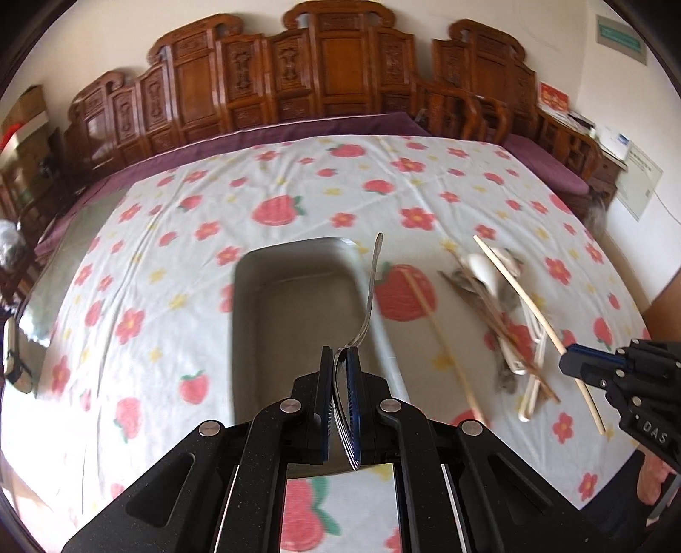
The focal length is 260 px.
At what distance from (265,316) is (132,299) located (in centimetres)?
21.8

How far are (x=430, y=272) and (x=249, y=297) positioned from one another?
210 millimetres

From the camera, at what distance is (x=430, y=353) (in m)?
0.239

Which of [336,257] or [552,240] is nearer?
[336,257]

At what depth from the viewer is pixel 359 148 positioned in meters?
0.521

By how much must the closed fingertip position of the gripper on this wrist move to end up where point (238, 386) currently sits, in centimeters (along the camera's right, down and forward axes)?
(-7.8, 4.0, 5.1)

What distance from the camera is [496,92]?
922mm

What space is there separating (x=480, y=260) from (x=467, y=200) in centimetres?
17.6

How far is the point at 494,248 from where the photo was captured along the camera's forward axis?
0.316 m

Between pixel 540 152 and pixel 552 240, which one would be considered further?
pixel 540 152

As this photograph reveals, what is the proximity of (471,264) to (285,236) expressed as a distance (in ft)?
0.797

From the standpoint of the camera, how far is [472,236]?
34.1cm

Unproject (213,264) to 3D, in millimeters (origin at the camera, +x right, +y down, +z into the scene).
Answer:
(-168, -33, 318)

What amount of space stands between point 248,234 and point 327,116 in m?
1.002

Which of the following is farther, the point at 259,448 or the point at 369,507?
the point at 369,507

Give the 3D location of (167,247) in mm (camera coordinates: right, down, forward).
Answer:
(-273, -66, 345)

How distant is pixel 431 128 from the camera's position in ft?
2.880

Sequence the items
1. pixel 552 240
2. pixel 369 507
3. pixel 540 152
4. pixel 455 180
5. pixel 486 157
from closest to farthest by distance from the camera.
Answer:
pixel 369 507 → pixel 552 240 → pixel 455 180 → pixel 486 157 → pixel 540 152

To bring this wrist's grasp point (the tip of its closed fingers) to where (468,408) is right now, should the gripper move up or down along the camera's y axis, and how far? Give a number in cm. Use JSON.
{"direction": "down", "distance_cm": 7.5}

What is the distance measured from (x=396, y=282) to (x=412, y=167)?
30.2cm

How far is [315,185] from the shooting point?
1.390ft

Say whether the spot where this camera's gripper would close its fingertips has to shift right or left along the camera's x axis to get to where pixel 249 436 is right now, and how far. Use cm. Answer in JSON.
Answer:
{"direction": "left", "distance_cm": 2.6}

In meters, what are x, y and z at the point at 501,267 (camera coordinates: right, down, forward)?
(0.189, -0.026, 0.265)

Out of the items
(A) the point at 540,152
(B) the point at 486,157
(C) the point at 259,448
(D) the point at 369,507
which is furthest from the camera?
(A) the point at 540,152

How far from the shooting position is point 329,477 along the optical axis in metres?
0.174

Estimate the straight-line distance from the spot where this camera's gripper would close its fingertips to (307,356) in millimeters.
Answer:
118

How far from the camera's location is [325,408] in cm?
8.3
